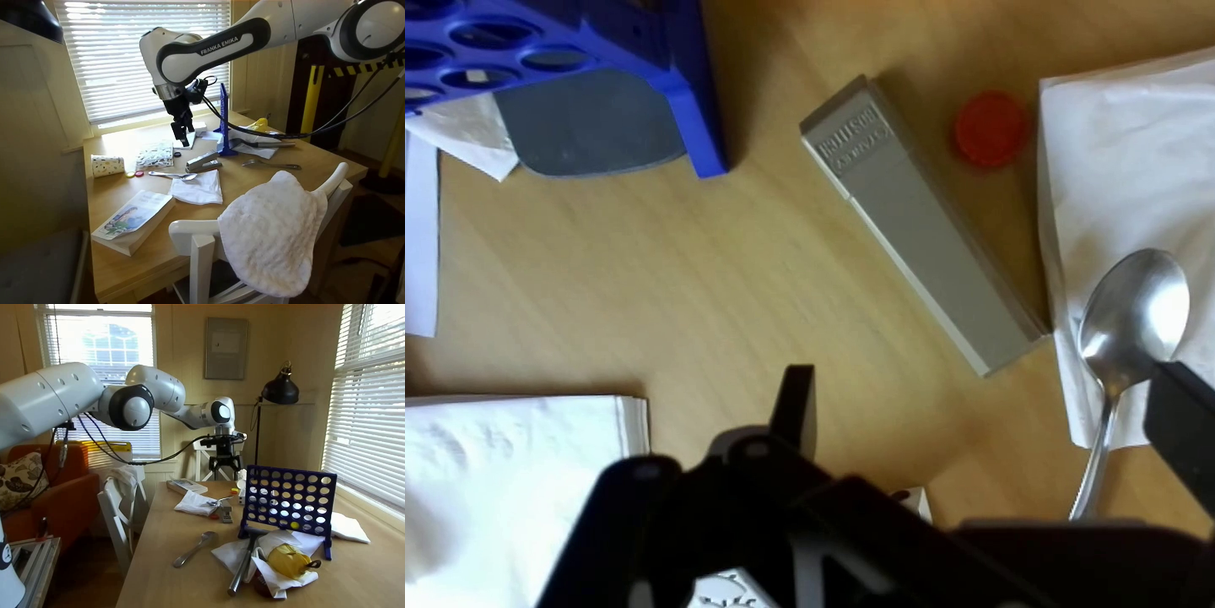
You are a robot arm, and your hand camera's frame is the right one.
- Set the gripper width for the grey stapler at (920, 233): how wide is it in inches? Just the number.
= 1.2
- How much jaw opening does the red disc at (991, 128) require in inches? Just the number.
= 1.3
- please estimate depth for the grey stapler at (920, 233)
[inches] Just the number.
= 9.3
